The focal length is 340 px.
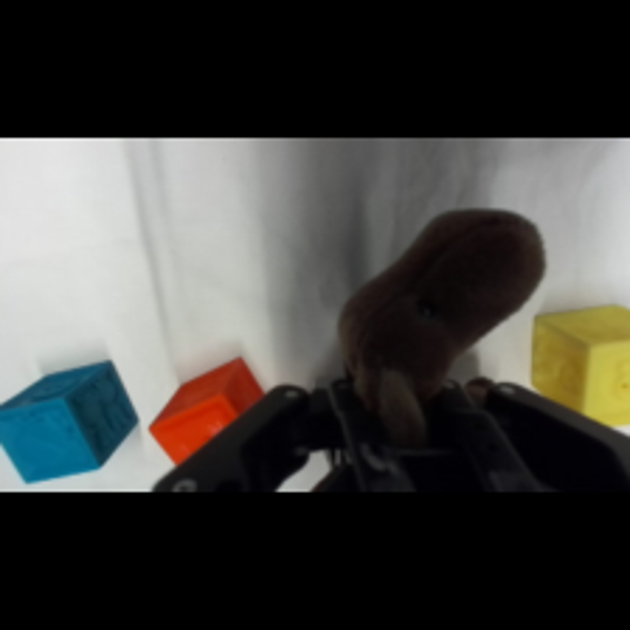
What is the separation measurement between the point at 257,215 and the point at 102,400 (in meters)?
0.17

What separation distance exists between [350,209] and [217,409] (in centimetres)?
15.2

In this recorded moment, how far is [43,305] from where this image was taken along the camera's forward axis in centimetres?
24.5

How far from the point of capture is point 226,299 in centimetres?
24.3

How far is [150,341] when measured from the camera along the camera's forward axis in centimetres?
25.4

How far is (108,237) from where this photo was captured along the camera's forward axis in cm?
22.9

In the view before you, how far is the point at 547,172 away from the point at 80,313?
33.0 centimetres

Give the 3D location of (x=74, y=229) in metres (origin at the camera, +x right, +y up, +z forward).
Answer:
(-0.162, 0.060, 0.227)

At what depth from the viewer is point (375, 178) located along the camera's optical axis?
21.5 centimetres

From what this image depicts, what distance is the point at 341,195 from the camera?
0.718 feet

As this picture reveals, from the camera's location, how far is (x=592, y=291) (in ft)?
0.78

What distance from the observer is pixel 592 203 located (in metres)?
0.22

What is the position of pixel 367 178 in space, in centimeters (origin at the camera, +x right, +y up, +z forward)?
(3.2, 8.9, 21.5)

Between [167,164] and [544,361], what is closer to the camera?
[167,164]

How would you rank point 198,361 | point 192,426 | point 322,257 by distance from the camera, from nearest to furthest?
point 192,426
point 322,257
point 198,361

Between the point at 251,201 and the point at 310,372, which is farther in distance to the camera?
the point at 310,372

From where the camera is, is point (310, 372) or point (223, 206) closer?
point (223, 206)

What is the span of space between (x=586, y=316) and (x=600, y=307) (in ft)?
0.06

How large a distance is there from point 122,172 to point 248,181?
8.0 centimetres

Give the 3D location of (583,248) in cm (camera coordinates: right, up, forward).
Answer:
(18.0, 4.7, 22.9)

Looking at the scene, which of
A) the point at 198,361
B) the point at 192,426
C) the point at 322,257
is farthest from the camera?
the point at 198,361

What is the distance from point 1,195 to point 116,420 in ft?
0.56

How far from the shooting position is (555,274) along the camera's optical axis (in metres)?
0.23
